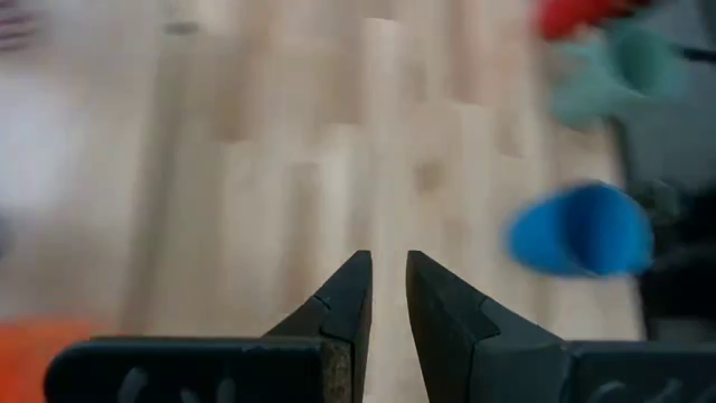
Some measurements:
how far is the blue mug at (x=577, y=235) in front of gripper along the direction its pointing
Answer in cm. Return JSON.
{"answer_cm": 25.5}

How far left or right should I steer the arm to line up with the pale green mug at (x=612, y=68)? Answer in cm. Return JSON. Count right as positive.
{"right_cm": 24.5}

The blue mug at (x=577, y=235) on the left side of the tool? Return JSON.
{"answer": false}

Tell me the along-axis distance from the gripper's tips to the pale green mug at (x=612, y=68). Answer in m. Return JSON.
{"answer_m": 0.294}

